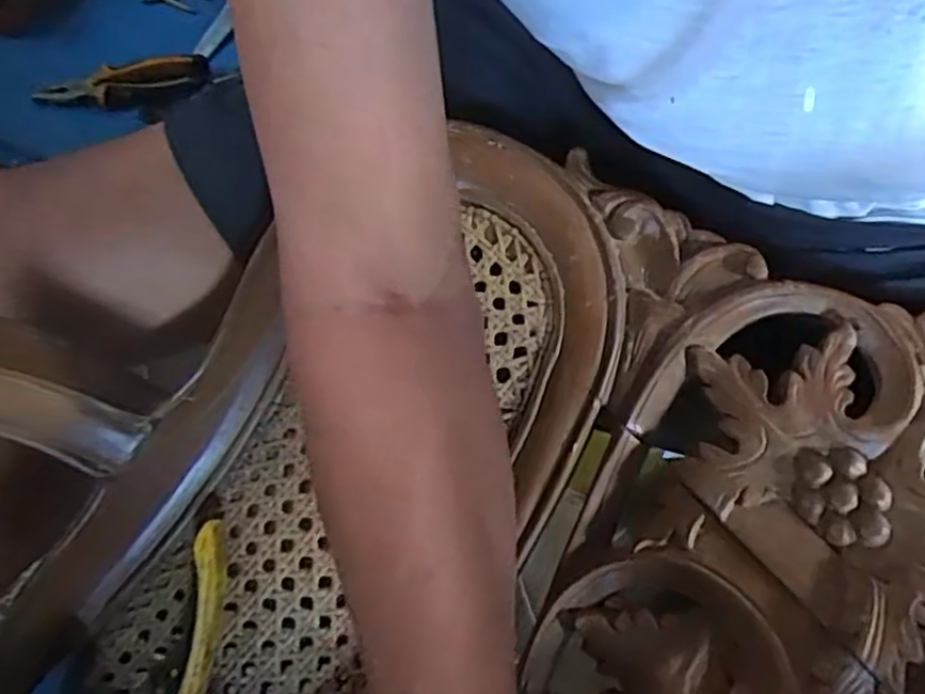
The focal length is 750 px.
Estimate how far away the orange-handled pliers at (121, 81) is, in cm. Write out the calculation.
Opposite edges: (32, 99), (210, 73)
Physical size across the line of sight: about 18.3 cm
Apparent size = sqrt((210 - 32)^2 + (99 - 73)^2) = 180 px
Distance = focal length * physical size / apparent size = 750 * 18.3 / 180 = 76.2 cm
